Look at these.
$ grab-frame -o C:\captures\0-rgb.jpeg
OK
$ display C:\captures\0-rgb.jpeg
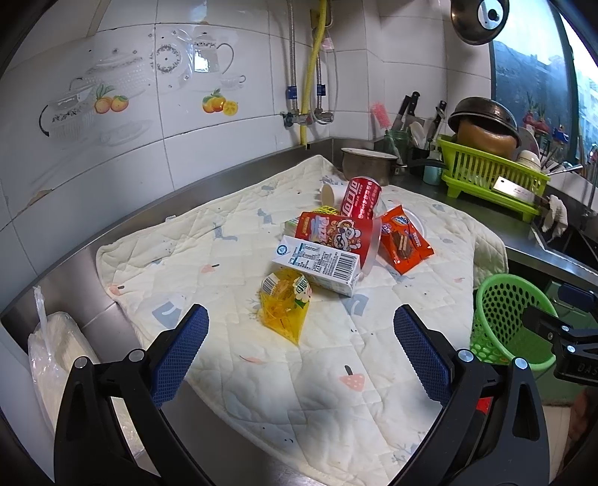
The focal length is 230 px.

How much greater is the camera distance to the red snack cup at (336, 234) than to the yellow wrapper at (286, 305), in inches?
2 inches.

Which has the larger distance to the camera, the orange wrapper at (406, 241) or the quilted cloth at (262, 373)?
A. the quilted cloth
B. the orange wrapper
B.

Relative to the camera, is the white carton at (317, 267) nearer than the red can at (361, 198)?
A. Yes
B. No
A.

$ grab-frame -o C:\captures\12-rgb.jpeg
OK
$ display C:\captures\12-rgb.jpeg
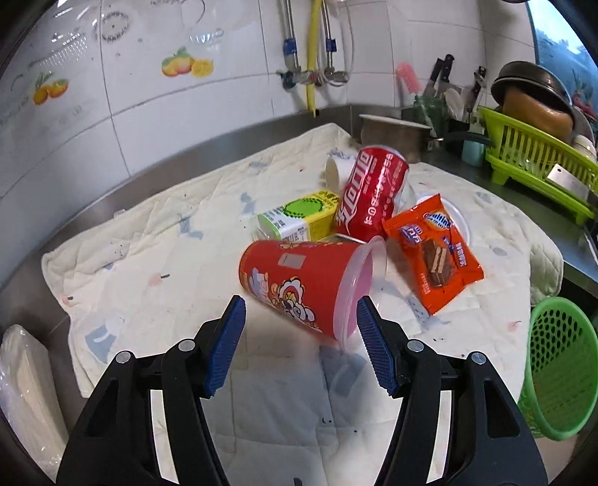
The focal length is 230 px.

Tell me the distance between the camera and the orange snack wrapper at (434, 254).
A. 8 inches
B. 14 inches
A.

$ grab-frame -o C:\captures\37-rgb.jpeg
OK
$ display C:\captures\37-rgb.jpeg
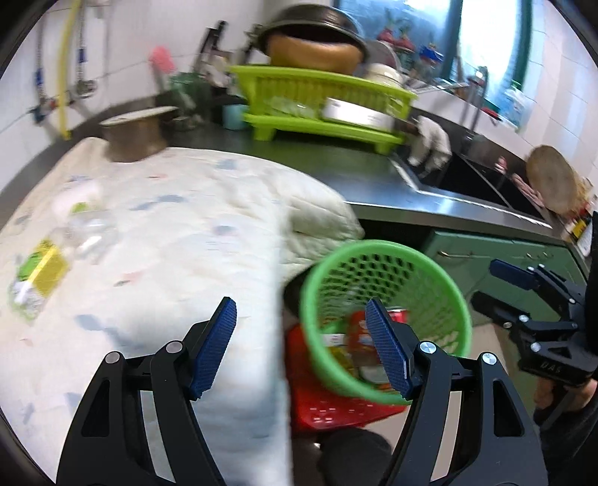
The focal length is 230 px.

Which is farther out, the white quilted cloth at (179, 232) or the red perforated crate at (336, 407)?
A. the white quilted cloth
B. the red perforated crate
B.

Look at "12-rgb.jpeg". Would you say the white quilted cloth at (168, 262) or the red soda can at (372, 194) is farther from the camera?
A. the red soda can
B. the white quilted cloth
B.

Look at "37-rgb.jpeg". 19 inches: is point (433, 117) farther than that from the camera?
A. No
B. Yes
B.

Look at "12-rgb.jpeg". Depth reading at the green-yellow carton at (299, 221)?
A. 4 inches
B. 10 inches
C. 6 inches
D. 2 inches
B.

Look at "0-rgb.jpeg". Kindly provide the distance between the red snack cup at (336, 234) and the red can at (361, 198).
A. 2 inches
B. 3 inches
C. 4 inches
C.

